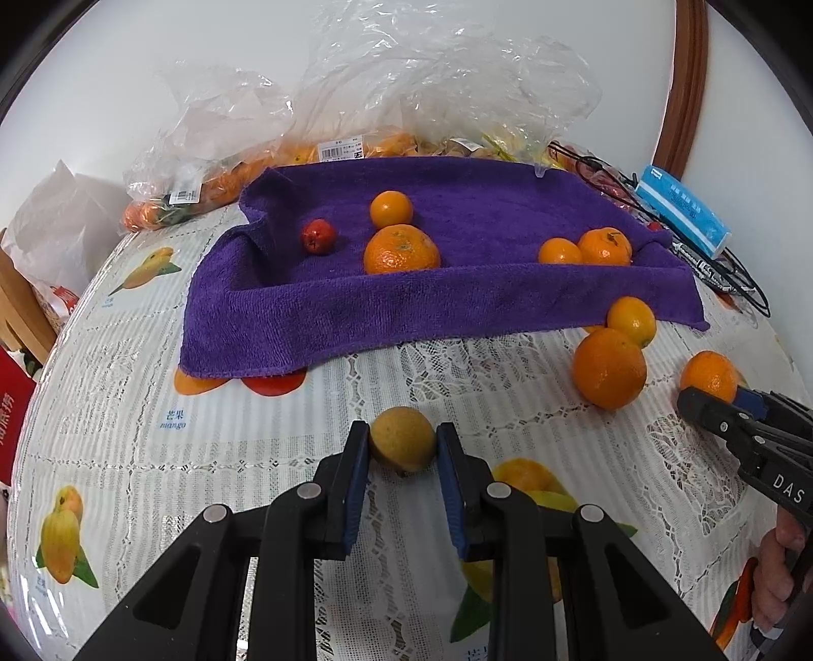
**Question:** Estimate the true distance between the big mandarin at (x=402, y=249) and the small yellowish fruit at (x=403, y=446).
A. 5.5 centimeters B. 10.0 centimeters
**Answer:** B

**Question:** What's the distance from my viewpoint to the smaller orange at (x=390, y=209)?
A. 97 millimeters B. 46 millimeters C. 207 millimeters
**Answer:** C

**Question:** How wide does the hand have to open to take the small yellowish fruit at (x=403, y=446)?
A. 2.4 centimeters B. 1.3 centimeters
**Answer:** A

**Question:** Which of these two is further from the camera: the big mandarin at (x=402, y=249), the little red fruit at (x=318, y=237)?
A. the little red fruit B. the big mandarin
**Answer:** A

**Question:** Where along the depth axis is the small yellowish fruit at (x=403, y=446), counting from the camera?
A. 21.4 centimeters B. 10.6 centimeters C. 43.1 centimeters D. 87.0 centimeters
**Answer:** B

